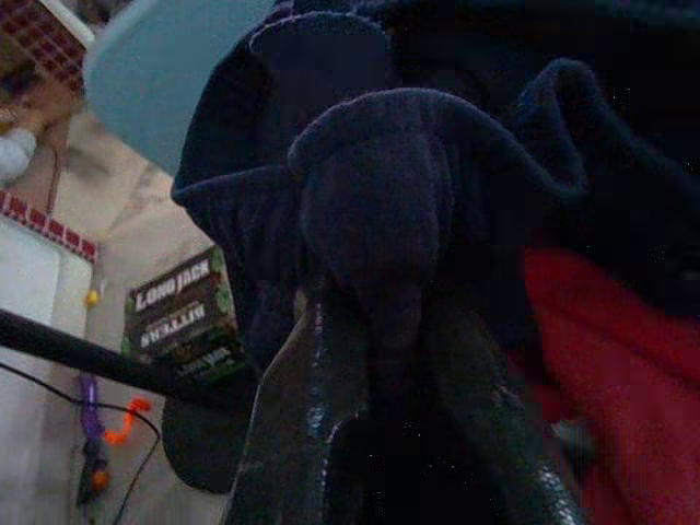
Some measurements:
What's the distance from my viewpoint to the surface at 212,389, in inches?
32.2

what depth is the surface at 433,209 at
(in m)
0.066

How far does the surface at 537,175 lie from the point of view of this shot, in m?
0.072

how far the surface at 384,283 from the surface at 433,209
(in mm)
13

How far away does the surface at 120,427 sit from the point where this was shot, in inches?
35.0

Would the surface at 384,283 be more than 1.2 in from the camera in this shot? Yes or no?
Yes.

